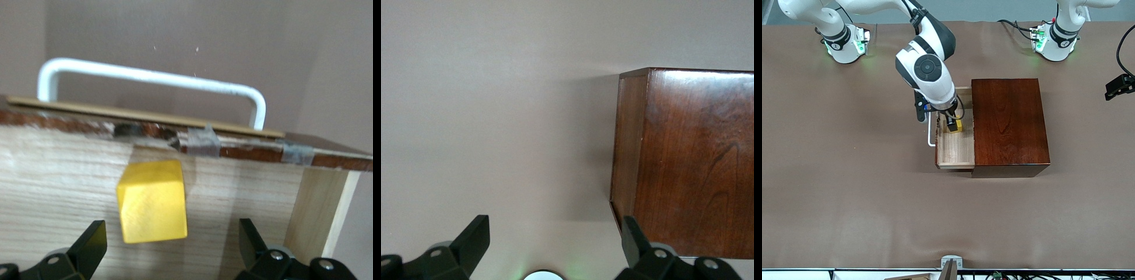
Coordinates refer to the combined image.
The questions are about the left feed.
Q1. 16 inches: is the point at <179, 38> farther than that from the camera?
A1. no

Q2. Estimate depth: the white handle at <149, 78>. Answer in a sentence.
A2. The distance from the camera to the white handle at <149, 78> is 6.2 inches.

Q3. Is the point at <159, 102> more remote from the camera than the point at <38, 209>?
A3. yes

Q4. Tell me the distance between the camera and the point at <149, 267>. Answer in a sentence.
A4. The point at <149, 267> is at a depth of 9.1 inches.

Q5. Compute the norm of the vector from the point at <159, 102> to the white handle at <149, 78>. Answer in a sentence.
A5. The white handle at <149, 78> lies at a distance from the point at <159, 102> of about 5.9 inches.

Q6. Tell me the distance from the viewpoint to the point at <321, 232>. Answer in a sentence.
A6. The range from the camera to the point at <321, 232> is 7.4 inches.

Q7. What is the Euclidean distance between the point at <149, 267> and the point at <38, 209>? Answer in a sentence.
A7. The distance from the point at <149, 267> to the point at <38, 209> is 4.8 inches.

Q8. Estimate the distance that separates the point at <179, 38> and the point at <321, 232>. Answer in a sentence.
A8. The distance separating the point at <179, 38> and the point at <321, 232> is roughly 10.2 inches.

